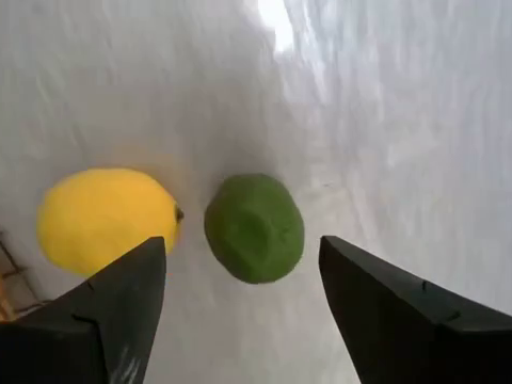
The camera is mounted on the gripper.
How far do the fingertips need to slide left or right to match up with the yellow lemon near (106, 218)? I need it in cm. Left: 5.6 centimeters.
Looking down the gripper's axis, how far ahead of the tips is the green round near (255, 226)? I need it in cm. 4.2 centimeters.
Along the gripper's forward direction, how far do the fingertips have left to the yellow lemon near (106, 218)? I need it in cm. 4.2 centimeters.
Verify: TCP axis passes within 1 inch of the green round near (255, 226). Yes.
